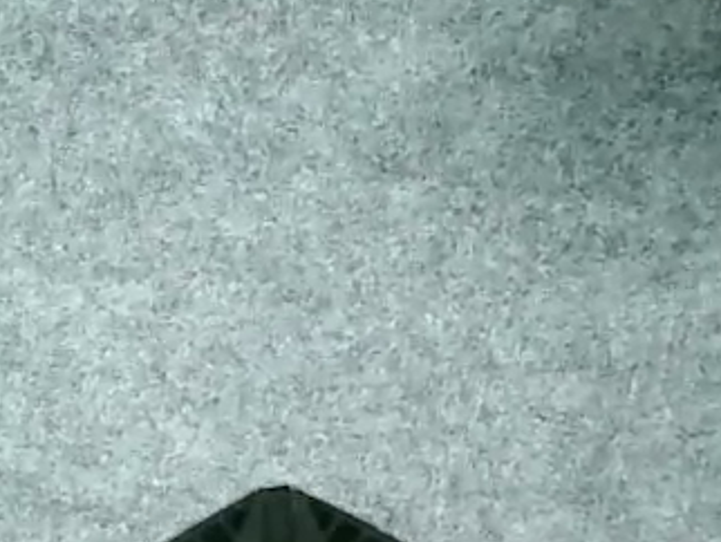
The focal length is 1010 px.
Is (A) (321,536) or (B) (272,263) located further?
(B) (272,263)

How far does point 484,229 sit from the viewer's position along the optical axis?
226 millimetres

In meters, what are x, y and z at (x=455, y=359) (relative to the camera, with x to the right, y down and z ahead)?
(0.022, 0.020, 0.232)

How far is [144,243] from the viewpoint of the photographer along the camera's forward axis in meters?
0.236

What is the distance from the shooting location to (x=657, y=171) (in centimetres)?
22.0

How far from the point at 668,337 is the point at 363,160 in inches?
3.09

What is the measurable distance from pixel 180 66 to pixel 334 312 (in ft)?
0.213

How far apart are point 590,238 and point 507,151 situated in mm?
26

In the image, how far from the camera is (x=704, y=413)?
22.8 cm

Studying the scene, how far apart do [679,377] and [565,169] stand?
5.4 centimetres

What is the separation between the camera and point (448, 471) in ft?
0.777

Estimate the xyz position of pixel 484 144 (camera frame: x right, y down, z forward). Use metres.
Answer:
(0.027, -0.027, 0.223)

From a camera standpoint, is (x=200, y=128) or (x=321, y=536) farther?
(x=200, y=128)

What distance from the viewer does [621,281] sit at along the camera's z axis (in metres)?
0.224

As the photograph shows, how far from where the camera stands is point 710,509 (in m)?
0.231

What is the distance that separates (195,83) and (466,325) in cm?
8.2

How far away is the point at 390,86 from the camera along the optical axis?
22.3cm

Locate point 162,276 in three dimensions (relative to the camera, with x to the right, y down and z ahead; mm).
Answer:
(-47, 1, 237)

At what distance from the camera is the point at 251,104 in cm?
22.8
